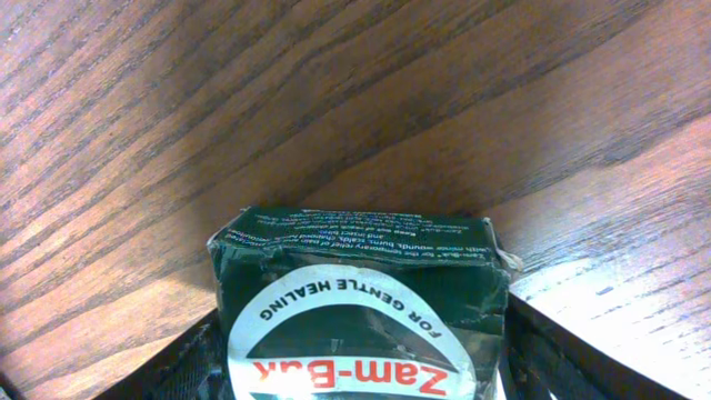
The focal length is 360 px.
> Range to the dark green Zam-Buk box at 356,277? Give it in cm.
7.2
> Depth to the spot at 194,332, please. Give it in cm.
7.9
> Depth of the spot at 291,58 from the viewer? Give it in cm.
8.6
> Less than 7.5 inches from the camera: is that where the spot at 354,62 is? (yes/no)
yes
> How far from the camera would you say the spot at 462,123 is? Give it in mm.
85
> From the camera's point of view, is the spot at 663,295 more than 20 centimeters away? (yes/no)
no
